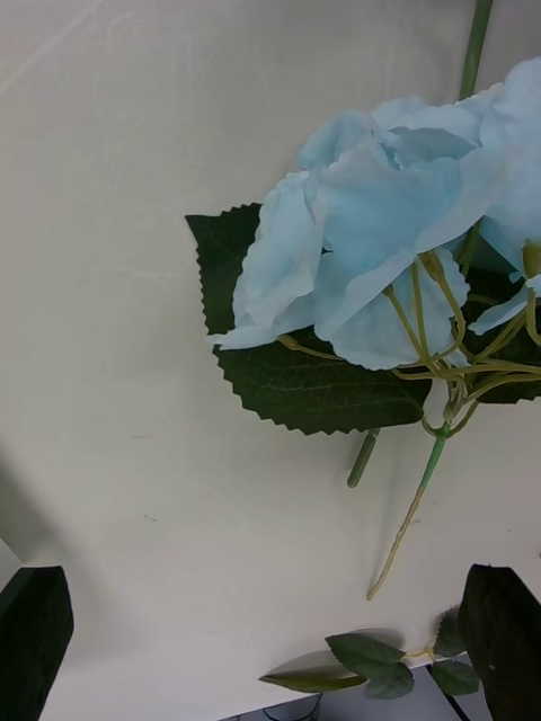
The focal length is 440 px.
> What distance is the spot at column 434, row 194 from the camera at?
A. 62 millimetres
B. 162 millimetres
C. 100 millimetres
C
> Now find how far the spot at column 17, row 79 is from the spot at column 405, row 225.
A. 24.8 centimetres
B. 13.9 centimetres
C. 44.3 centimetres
B
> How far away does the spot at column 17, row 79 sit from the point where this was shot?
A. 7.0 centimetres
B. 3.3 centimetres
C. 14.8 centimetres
C
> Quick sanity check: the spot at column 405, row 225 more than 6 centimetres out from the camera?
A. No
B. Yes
B
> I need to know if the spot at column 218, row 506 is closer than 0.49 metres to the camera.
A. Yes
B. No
A
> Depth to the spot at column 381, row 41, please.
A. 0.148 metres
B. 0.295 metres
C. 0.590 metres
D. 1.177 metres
A
